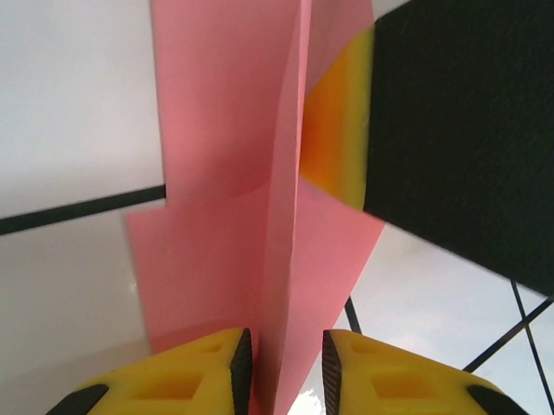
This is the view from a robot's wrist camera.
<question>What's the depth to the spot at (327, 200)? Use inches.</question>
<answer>About 5.1 in.</answer>
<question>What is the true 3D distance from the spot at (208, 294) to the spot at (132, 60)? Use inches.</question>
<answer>About 2.8 in.</answer>
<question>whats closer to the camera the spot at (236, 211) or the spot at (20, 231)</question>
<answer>The spot at (20, 231).</answer>
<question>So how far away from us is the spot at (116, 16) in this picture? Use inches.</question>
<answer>About 4.1 in.</answer>
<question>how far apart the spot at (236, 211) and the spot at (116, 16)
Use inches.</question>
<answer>About 2.6 in.</answer>
